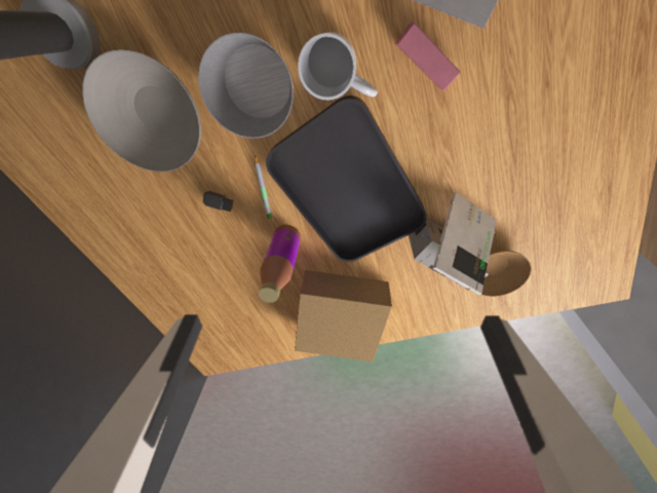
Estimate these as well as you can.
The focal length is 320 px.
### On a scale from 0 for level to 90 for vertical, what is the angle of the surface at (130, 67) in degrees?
Around 34°.

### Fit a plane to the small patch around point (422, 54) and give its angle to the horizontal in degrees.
Around 0°.

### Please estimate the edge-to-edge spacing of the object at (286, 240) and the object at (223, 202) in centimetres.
Around 9 cm.

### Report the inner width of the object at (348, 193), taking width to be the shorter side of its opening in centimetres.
Around 17 cm.

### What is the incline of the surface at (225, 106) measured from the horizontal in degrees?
Around 77°.

